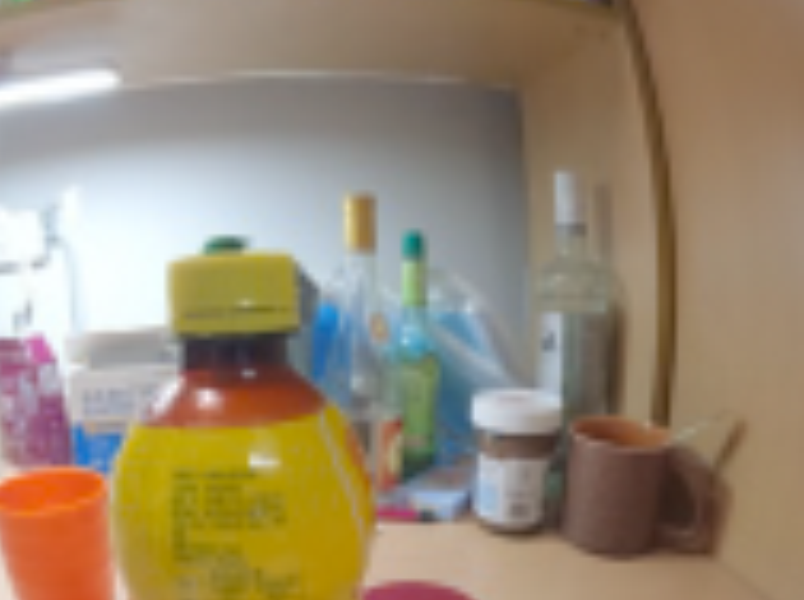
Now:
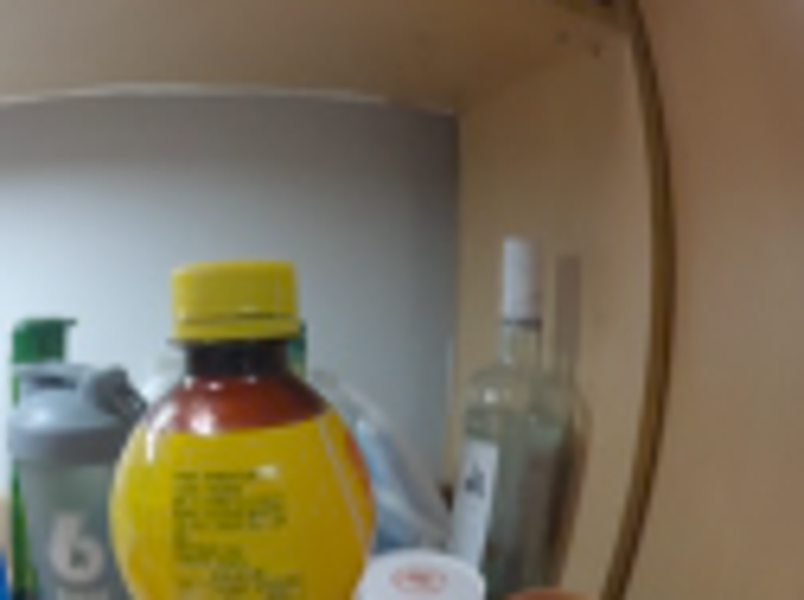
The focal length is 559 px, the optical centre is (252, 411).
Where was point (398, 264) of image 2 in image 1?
[481, 209]
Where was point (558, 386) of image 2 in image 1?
[602, 273]
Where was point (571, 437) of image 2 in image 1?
[614, 307]
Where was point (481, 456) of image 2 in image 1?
[552, 321]
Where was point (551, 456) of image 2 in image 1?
[601, 321]
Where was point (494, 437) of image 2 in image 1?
[560, 308]
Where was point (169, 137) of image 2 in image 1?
[296, 112]
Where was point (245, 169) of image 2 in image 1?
[358, 136]
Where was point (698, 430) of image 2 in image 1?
[697, 289]
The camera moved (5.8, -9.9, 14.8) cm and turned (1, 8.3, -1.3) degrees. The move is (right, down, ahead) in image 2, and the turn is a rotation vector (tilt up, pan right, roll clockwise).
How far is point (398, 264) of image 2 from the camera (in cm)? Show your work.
Match in image 1: (481, 209)
Lens distortion: too large to triangulate
Depth ~ 59.3 cm
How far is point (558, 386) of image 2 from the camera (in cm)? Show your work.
Match in image 1: (602, 273)
Lens distortion: too large to triangulate
Depth ~ 34.4 cm
